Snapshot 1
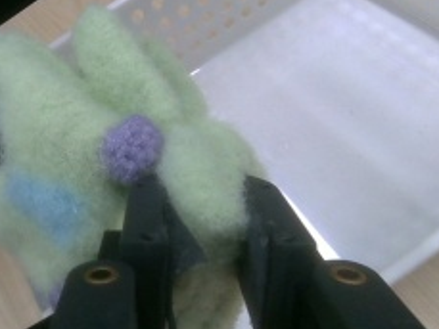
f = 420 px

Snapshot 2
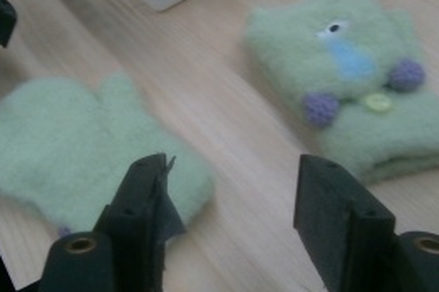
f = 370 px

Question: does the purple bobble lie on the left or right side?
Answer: Right.

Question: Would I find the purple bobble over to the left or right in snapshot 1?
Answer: Left.

